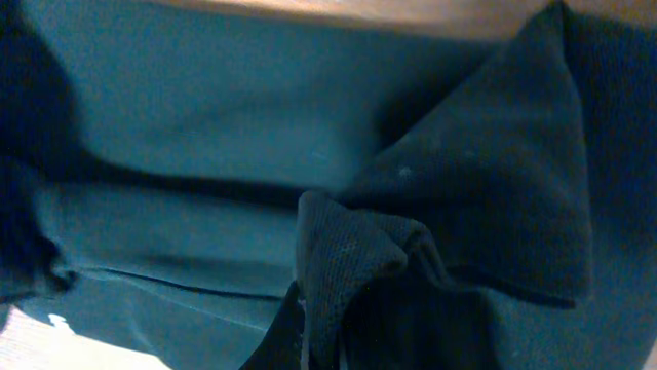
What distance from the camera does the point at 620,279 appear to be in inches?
5.42

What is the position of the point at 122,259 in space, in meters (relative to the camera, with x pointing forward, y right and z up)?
(0.177, -0.109, -0.041)

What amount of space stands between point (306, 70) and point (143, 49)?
7.9 centimetres

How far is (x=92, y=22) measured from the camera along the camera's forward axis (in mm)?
157

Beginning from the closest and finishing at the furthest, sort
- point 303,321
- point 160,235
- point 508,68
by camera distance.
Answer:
point 303,321 → point 508,68 → point 160,235

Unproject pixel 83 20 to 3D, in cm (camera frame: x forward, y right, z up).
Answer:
(15.7, -11.5, 7.8)

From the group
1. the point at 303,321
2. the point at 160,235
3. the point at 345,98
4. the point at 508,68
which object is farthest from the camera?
the point at 160,235

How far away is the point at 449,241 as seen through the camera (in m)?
0.144

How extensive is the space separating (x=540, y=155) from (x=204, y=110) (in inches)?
5.73

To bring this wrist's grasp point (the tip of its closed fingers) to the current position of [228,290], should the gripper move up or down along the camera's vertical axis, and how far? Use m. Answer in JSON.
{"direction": "down", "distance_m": 0.021}

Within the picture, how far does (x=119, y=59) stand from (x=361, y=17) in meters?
0.117

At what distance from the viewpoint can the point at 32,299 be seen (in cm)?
19.5

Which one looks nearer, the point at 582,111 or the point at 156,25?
the point at 582,111

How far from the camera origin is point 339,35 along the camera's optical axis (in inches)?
5.52

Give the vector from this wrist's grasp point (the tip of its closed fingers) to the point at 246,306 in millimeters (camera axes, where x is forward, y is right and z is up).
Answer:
(77, -40, -29)

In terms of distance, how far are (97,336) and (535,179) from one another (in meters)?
0.254

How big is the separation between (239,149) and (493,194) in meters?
0.114

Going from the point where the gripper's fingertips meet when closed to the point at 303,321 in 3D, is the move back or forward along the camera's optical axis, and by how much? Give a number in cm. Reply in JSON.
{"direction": "back", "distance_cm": 2.0}

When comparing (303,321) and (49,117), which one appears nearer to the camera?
(303,321)

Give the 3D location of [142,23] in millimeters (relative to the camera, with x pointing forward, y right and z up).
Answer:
(153, -85, 74)

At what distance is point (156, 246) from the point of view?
176 millimetres

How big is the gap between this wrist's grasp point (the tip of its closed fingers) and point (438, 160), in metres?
0.072

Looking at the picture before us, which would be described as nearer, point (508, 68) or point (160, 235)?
point (508, 68)

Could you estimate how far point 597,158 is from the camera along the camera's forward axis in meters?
0.132

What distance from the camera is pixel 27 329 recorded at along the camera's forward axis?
0.704ft

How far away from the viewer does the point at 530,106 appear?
127mm

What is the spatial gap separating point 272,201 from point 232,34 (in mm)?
78
